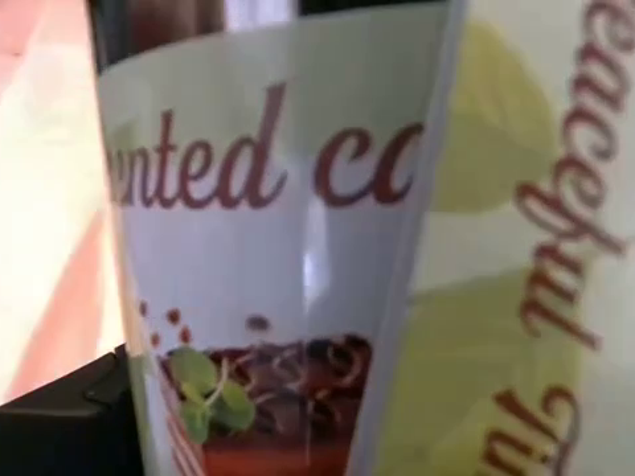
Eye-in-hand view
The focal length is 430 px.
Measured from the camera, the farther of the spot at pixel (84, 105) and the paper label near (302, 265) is the spot at pixel (84, 105).
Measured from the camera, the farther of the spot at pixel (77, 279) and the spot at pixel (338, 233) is the spot at pixel (77, 279).
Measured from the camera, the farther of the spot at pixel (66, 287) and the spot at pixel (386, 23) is the spot at pixel (66, 287).
